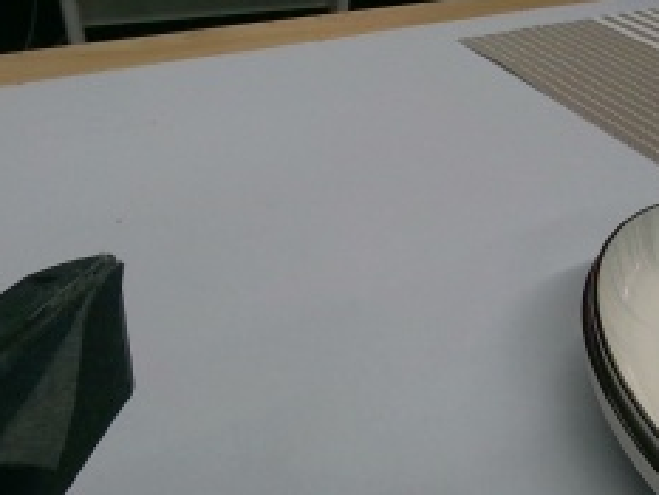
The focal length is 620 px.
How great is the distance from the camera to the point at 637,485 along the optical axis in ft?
0.614

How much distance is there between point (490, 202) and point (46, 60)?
0.984ft

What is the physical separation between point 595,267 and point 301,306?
0.360 feet

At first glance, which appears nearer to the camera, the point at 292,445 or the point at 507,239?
the point at 292,445

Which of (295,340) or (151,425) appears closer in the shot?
(151,425)

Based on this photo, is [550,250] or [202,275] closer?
[202,275]

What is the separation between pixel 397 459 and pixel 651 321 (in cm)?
11.1

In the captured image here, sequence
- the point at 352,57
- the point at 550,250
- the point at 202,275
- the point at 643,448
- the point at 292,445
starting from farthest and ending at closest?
the point at 352,57 > the point at 550,250 > the point at 202,275 > the point at 292,445 > the point at 643,448

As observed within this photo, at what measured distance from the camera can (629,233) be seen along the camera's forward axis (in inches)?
8.94

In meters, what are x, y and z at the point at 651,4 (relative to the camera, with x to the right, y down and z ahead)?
(0.311, -0.235, 0.571)

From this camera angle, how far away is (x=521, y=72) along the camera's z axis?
1.402 feet

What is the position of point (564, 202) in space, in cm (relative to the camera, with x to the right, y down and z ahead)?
(12.1, -2.3, 30.9)

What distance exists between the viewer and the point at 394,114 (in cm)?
37.0

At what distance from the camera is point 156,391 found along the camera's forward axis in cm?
20.6

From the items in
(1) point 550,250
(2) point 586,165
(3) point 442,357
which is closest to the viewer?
(3) point 442,357

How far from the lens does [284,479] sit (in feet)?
0.605

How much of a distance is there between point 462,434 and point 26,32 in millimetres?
1669

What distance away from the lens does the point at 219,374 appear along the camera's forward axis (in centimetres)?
21.3

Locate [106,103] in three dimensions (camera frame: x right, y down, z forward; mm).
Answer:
(-128, -83, 362)

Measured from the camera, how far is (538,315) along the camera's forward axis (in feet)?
0.802

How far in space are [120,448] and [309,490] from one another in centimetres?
5.9

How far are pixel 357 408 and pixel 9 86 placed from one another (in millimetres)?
298

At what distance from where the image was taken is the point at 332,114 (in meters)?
0.366
